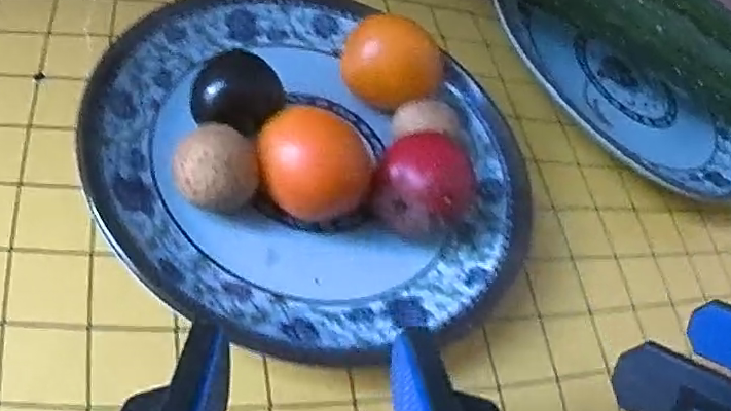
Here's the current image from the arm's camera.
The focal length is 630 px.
Prompt: With left and right reversed by mistake, which of the red apple seen at 426,177 or the black ball seen at 238,88 would be picked as 'the one on the right'?
Response: the black ball

Prompt: To widen the gap between the red apple seen at 426,177 and the black ball seen at 238,88 by nudging only the black ball seen at 238,88, which side of the black ball seen at 238,88 do you touch, left or right, in the camera's view?
Response: right

